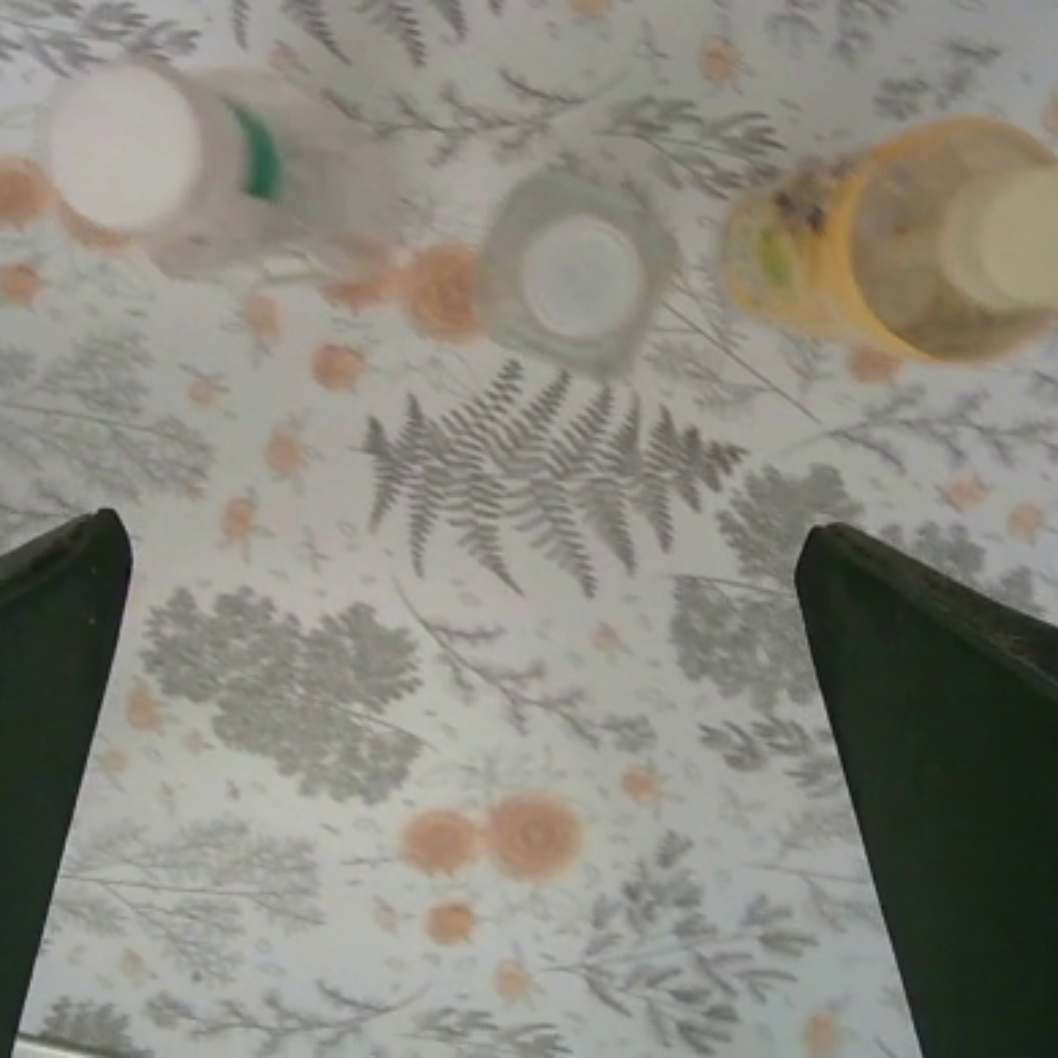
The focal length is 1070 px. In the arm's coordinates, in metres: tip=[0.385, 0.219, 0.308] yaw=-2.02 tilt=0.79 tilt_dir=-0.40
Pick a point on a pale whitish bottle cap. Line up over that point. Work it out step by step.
Pale whitish bottle cap: at (1026, 243)
Going straight down, the gripper lands at: (509, 387)
Offset right in the image ≈ 0.114 m
Offset up in the image ≈ 0.046 m
Image right, in the arm's axes = (cos(yaw), sin(yaw)) = (cos(-2.02), sin(-2.02)) = (-0.434, -0.901)
Image up, in the arm's axes = (-sin(yaw), cos(yaw)) = (0.901, -0.434)
Move = offset right × image right + offset up × image up = 0.114 × (-0.434, -0.901) + 0.046 × (0.901, -0.434) = (-0.008, -0.123) m
Target = tip + move = (0.385, 0.219) + (-0.008, -0.123) = (0.377, 0.096) m
Distance to move = √((-0.008)² + (-0.123)²) = 0.123 m
Already lined up (within 0.02 m)? 0.123 ≥ 0.02, so no
